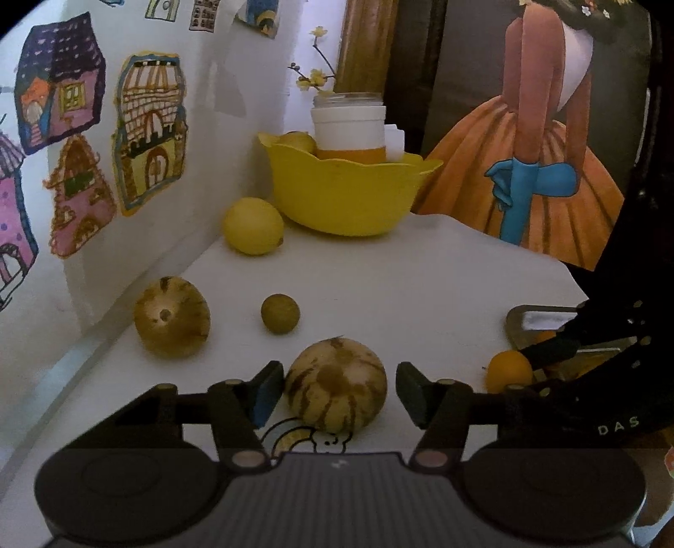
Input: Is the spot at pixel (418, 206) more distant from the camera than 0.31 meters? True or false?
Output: true
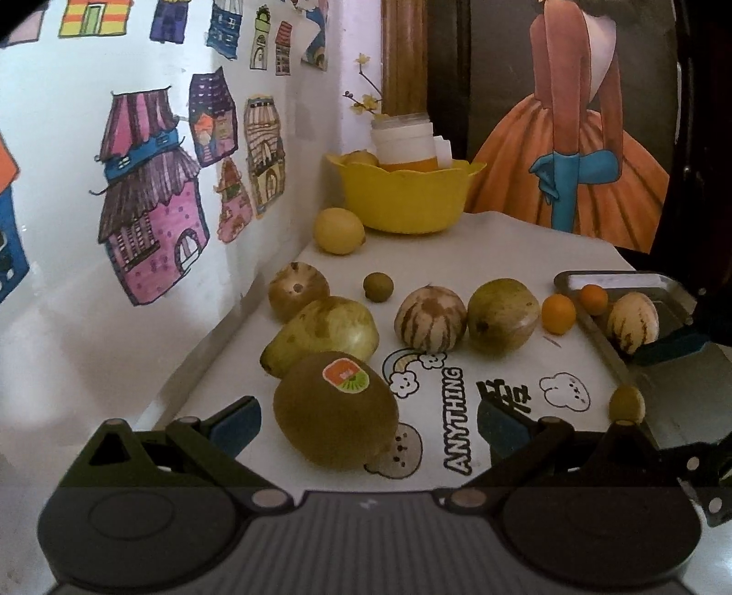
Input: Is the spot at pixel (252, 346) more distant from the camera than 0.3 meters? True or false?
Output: false
